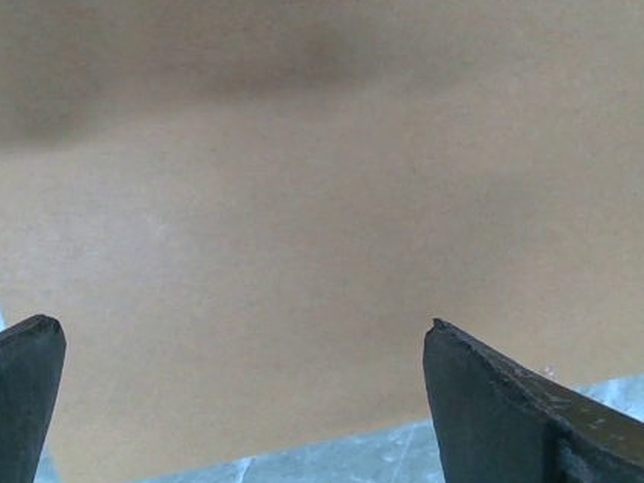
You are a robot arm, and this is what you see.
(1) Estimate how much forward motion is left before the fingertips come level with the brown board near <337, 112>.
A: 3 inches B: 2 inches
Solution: A
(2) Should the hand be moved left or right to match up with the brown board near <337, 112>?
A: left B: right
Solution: B
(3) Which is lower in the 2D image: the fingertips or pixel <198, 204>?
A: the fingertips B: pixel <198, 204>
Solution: A
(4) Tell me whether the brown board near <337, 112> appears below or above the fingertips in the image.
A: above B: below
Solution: A
